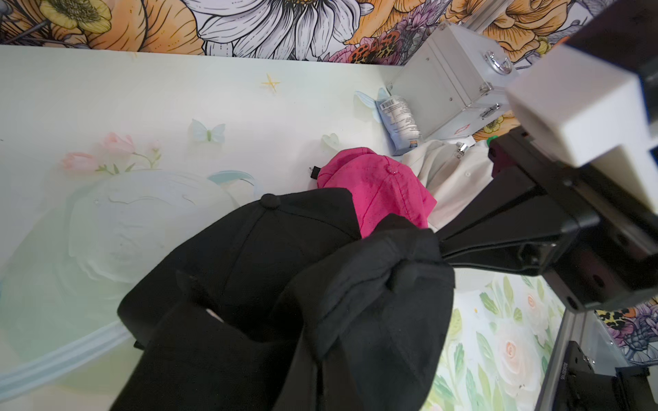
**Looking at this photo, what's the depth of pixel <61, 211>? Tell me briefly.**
The camera sees pixel <61, 211> at a depth of 0.213 meters.

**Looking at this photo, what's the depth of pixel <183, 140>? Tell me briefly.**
The camera sees pixel <183, 140> at a depth of 0.290 meters.

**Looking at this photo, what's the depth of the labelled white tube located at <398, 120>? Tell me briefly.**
The camera sees the labelled white tube located at <398, 120> at a depth of 0.491 meters.

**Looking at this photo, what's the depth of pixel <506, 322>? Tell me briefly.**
The camera sees pixel <506, 322> at a depth of 0.440 meters.

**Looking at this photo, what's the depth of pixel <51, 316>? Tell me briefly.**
The camera sees pixel <51, 316> at a depth of 0.186 meters.

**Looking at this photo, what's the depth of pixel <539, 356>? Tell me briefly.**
The camera sees pixel <539, 356> at a depth of 0.446 meters.

